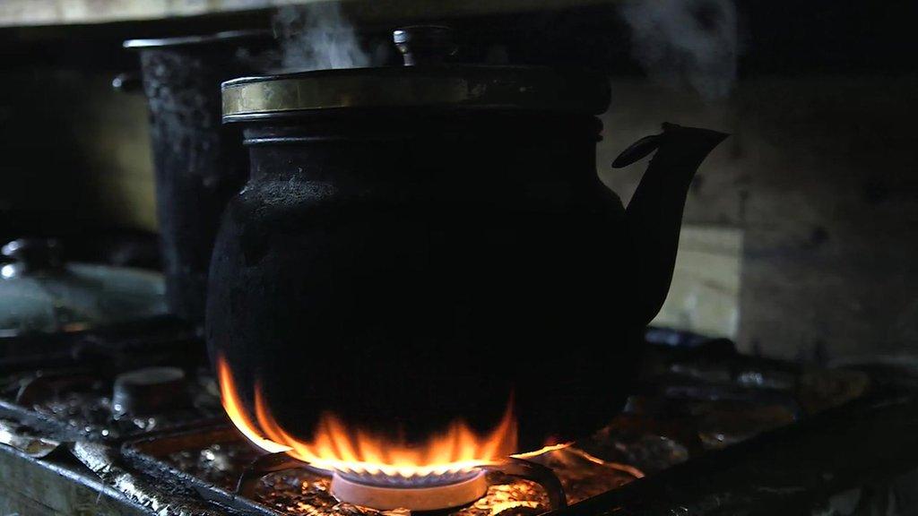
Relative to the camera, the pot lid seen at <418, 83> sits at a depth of 868 mm.
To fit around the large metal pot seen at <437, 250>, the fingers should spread 267 mm.
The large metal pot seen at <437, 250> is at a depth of 872 mm.
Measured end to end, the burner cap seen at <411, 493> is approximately 97 mm.
